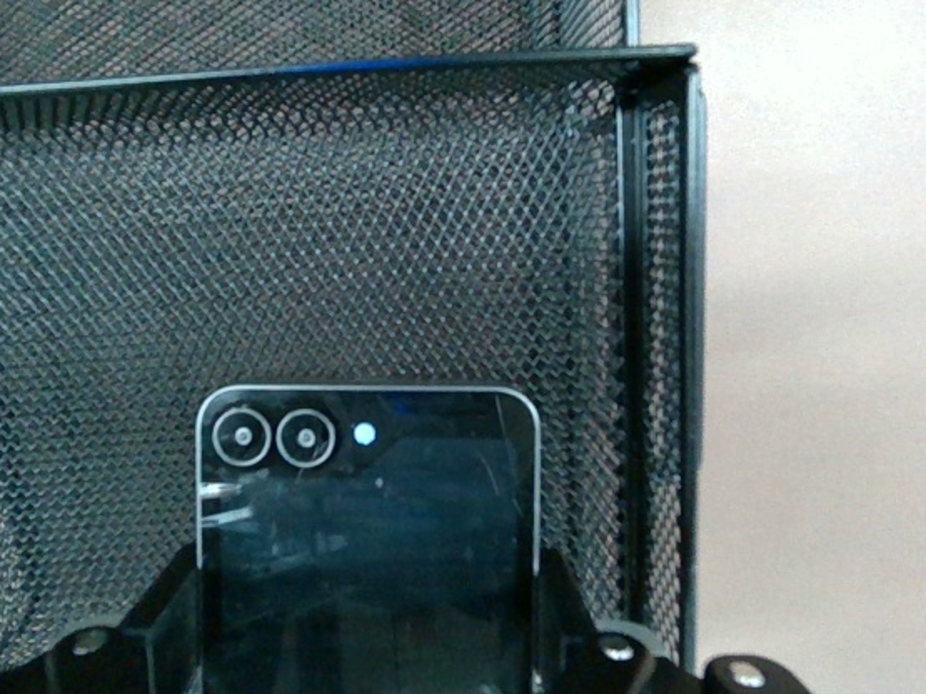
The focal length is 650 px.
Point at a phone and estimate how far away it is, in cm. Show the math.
Location: (369, 511)
Opposite edges: (199, 560), (536, 560)
Span in the image = 536 - 199 = 337 px
Physical span ≈ 7.4 cm
Depth = focal length * physical span / span in the image = 650 * 7.4 / 337 = 14.3 cm
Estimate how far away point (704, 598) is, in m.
0.30
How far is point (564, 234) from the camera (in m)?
0.27
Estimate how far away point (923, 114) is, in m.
0.26
